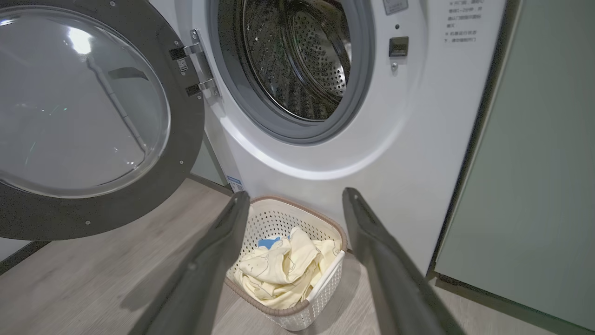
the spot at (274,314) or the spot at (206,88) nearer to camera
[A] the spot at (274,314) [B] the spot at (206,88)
A

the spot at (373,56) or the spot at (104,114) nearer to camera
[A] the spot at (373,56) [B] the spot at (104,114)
A

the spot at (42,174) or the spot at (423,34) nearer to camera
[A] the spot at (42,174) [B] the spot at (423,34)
B

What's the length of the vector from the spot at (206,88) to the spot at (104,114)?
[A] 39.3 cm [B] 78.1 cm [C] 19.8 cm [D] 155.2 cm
C

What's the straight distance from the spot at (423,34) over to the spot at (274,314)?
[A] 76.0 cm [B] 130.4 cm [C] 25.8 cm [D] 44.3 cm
D

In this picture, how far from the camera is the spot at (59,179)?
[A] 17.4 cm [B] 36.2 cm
B

